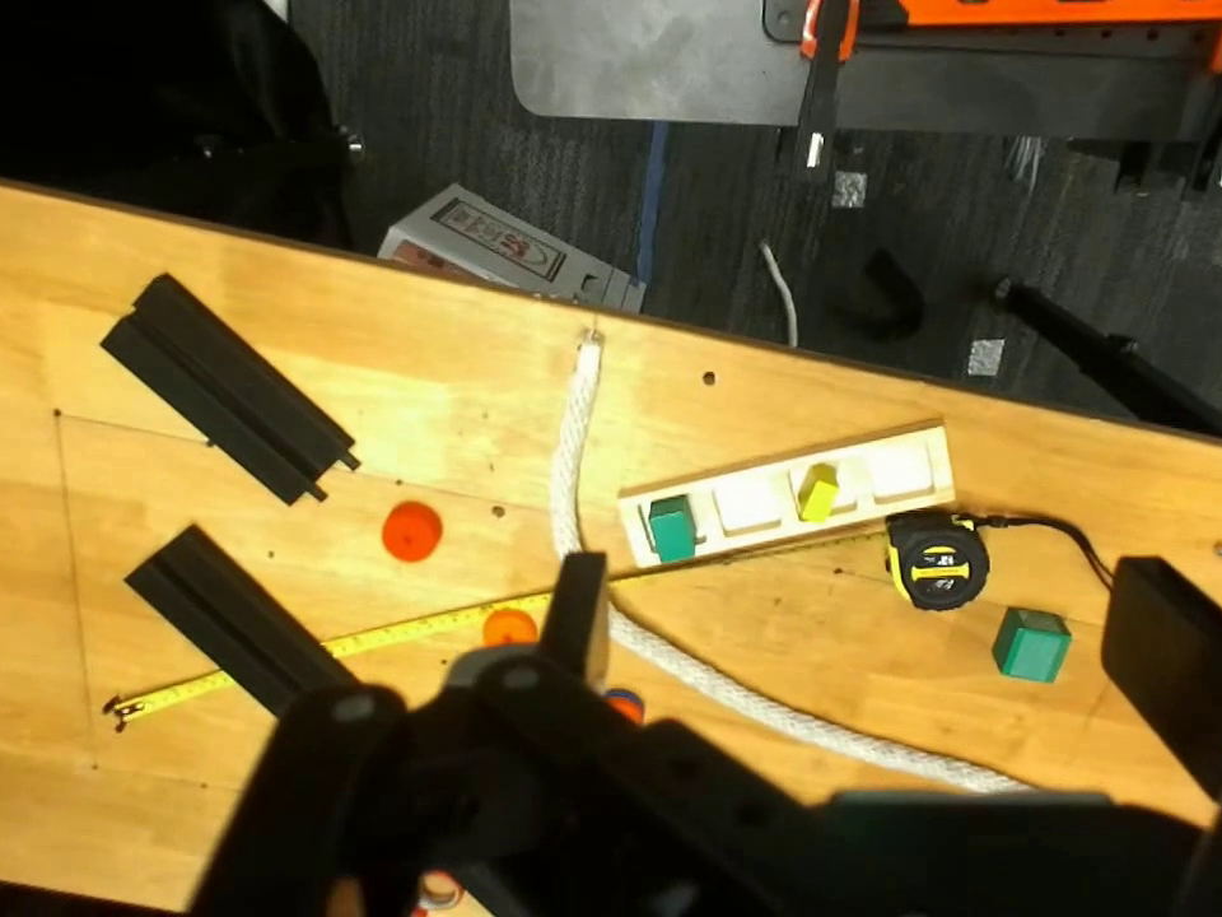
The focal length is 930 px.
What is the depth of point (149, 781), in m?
0.754
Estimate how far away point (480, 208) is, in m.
1.369
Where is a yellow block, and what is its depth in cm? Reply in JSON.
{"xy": [817, 493], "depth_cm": 59.5}
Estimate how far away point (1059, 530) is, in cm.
61.1
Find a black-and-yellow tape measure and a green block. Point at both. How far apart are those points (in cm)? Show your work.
Black-and-yellow tape measure: at (937, 563), depth ≈ 59.2 cm
Green block: at (1032, 645), depth ≈ 62.0 cm
Gap across the image ≈ 9.1 cm
Depth gap = 62.0 − 59.2 = 2.8 cm
Total distance = √(gap across the image² + depth gap²) = √(9.1² + 2.8²) = 9.5 cm
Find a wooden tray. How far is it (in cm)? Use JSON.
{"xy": [750, 501], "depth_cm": 61.5}
